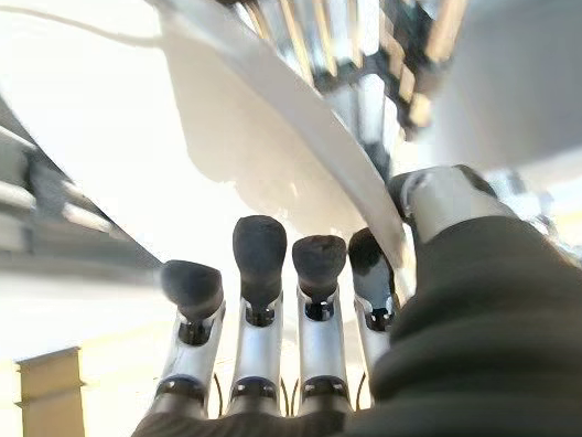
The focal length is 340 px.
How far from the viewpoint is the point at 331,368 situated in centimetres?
10.2

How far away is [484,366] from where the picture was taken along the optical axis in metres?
0.045

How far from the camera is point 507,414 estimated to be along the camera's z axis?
4.1 centimetres

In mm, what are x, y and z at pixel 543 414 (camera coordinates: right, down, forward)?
(30, 23, 40)

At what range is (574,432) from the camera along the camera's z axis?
3.7cm

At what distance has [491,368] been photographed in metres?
0.045

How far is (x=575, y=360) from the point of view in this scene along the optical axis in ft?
0.139

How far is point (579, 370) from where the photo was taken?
1.64 inches

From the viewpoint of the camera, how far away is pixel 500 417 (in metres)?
0.041

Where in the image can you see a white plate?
(217, 155)
